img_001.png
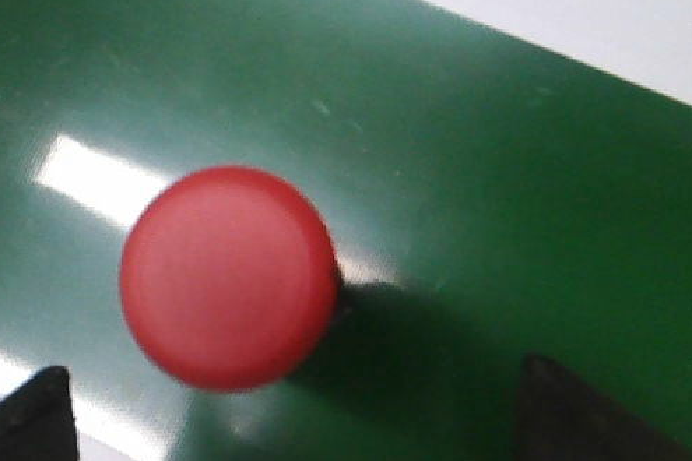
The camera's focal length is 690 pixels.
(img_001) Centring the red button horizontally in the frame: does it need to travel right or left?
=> right
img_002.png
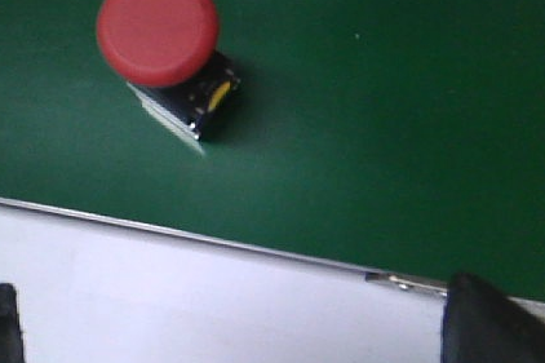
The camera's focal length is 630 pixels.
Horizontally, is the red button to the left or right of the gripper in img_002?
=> left
